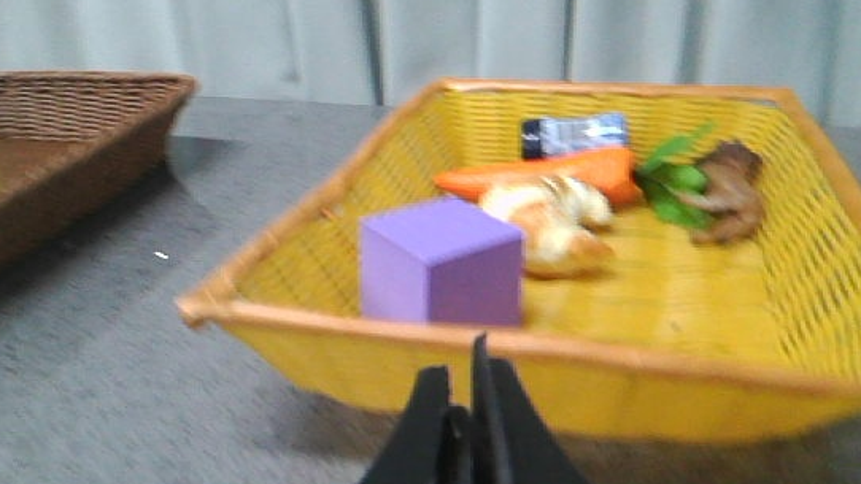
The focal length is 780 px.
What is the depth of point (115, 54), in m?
0.881
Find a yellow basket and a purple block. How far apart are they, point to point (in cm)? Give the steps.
Yellow basket: pixel (795, 330), depth ≈ 38.7 cm
Purple block: pixel (437, 261), depth ≈ 34.8 cm
Gap in the image plane ≈ 17.9 cm
Depth gap = 38.7 - 34.8 = 3.9 cm
Distance = sqrt(gap in the image plane^2 + depth gap^2) = sqrt(17.9^2 + 3.9^2) = 18.3 cm
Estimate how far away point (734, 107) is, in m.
0.591
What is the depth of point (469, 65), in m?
0.793
